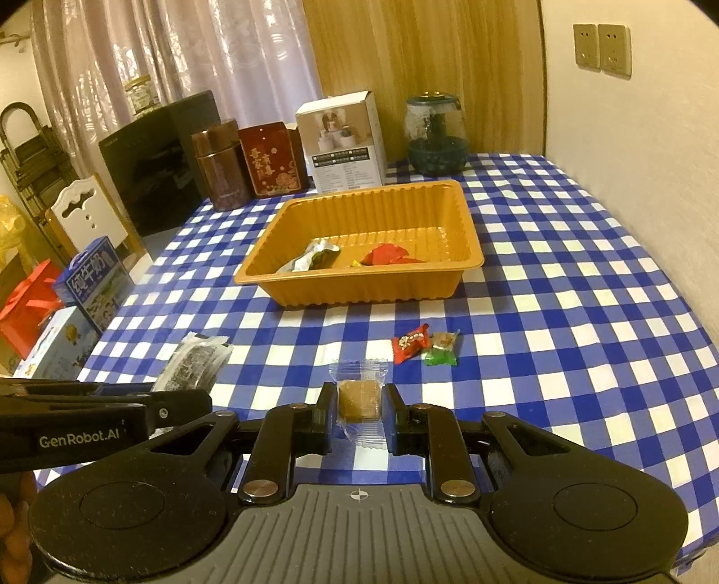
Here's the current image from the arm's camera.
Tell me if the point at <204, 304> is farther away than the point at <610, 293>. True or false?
true
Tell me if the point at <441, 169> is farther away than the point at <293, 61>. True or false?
false
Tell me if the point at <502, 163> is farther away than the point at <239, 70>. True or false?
false
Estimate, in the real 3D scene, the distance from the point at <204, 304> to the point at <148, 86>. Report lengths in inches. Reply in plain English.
Measured point to point, the point at <204, 304> and the point at <148, 86> are 33.4 inches apart.
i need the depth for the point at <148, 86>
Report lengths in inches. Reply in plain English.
Relative to the camera, the point at <148, 86> sits at a depth of 27.9 inches.
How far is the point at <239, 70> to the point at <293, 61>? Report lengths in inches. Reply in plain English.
The estimated distance from the point at <293, 61> to the point at <239, 70> is 10.3 inches.
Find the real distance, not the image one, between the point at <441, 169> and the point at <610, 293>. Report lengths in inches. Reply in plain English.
The straight-line distance between the point at <441, 169> and the point at <610, 293> is 16.1 inches.
